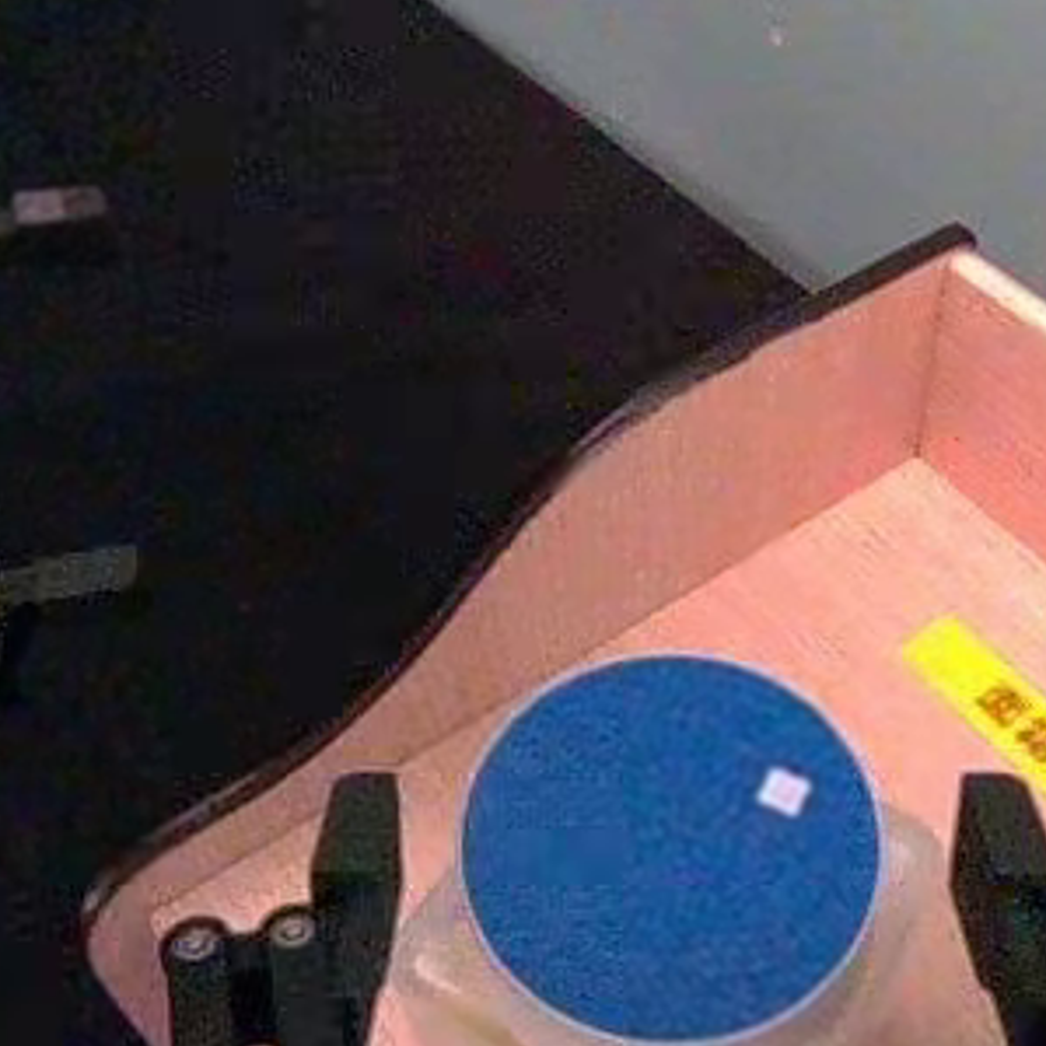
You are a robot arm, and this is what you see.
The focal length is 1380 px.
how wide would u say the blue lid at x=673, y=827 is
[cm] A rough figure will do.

5 cm

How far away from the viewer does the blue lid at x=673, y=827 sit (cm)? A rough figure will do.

17 cm

